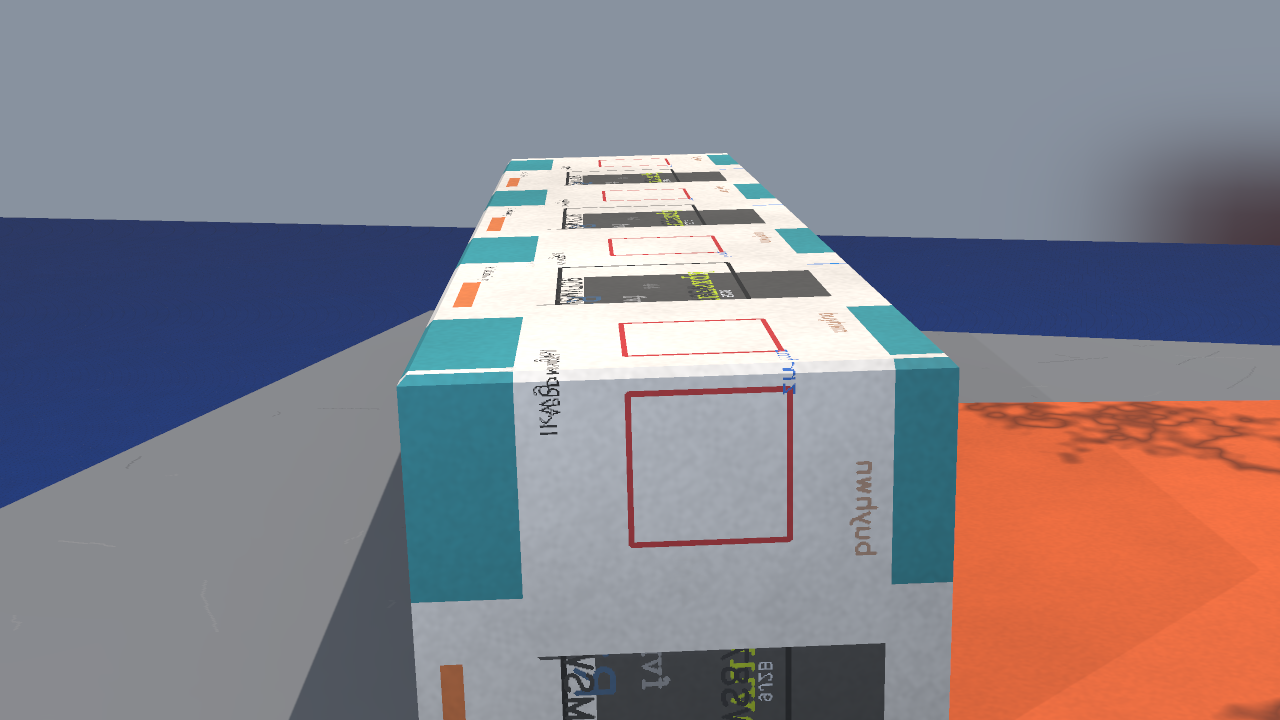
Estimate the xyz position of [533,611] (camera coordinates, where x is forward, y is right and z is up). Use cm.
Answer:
(12.5, -0.9, -2.2)

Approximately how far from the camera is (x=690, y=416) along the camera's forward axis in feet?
0.397

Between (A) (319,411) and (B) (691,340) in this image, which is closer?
(B) (691,340)

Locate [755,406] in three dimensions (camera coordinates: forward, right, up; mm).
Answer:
(121, 10, -4)

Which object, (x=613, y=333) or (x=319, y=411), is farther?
(x=319, y=411)

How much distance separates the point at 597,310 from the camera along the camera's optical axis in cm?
14.4

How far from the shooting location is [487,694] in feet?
0.415

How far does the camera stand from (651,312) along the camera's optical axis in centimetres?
14.3

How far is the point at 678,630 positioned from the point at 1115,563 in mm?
74

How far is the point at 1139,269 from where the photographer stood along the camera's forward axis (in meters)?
3.820

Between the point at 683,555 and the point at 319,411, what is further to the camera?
the point at 319,411

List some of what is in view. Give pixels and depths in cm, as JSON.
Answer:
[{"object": "box", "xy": [673, 463], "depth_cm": 12.2}]

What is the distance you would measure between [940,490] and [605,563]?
3.0 cm

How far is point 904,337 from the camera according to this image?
0.129 metres

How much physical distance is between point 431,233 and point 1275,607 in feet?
15.473

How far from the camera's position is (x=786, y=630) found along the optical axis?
126 mm

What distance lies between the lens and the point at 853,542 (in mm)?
124
